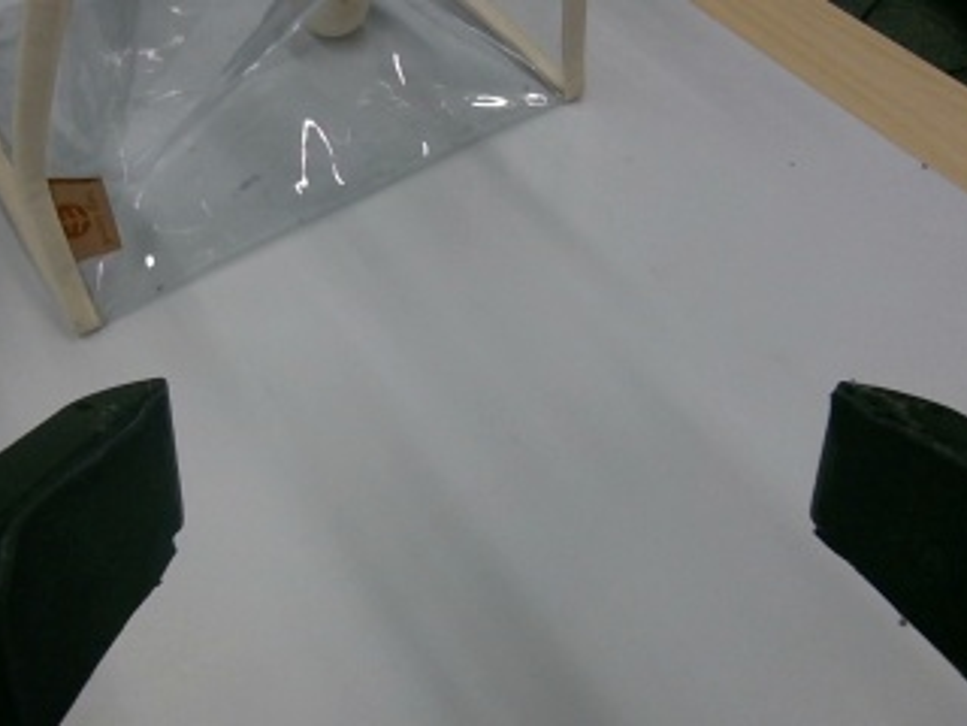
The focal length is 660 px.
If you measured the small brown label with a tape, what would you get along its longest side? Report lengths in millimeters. 29 mm
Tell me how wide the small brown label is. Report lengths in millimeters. 16 mm
